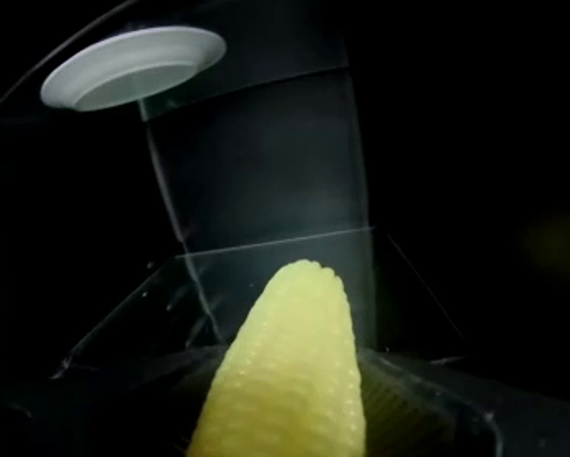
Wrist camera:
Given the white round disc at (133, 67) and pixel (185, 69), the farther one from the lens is pixel (185, 69).
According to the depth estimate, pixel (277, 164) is 31.4 cm from the camera.
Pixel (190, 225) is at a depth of 35.9 cm.
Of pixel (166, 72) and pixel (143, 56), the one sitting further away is pixel (166, 72).
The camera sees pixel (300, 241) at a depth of 34.3 cm.
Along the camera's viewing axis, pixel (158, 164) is 33.3 cm out.
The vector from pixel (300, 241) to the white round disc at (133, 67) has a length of 27.3 cm.
